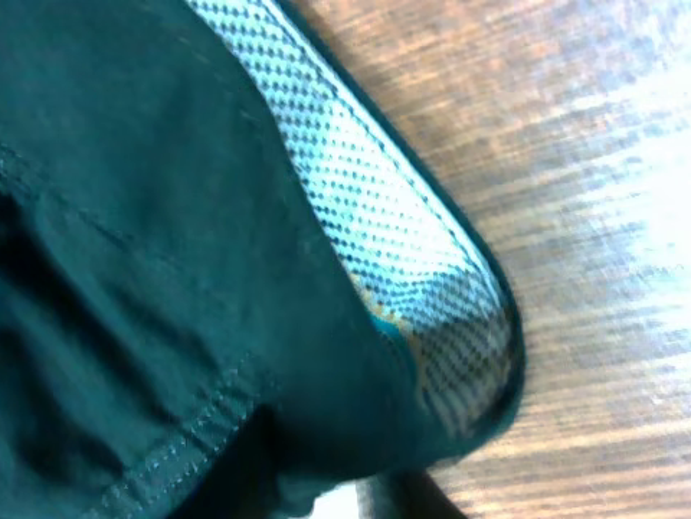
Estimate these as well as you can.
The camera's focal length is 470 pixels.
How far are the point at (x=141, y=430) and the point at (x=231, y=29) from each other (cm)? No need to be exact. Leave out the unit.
8

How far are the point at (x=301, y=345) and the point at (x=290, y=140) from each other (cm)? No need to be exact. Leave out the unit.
3

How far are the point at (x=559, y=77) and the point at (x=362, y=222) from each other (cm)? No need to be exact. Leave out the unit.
3

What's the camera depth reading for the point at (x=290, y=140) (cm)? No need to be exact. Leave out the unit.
7

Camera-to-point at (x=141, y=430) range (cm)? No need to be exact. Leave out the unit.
9

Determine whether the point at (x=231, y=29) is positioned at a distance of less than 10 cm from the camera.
Yep

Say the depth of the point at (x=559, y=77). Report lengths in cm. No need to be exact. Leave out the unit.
6

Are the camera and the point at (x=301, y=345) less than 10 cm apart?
Yep

